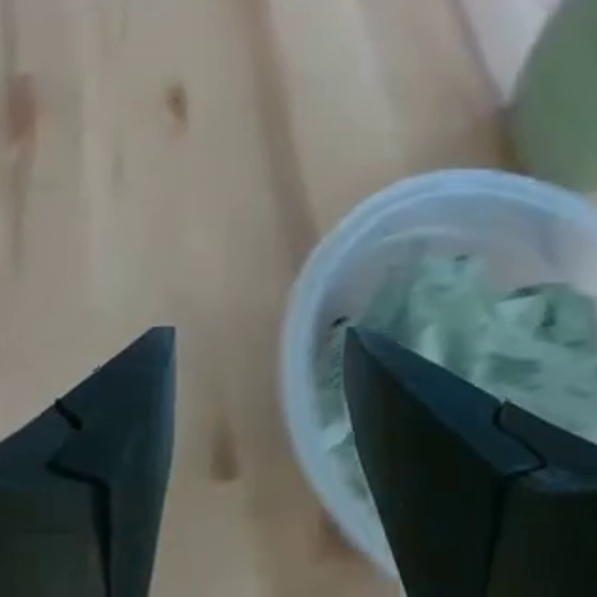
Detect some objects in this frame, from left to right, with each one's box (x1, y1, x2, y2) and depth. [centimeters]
1. green wrapped candy: [314, 317, 351, 424]; 15.0 cm
2. green wrapped candy: [359, 263, 419, 340]; 15.9 cm
3. green wrapped candy: [407, 255, 496, 375]; 15.6 cm

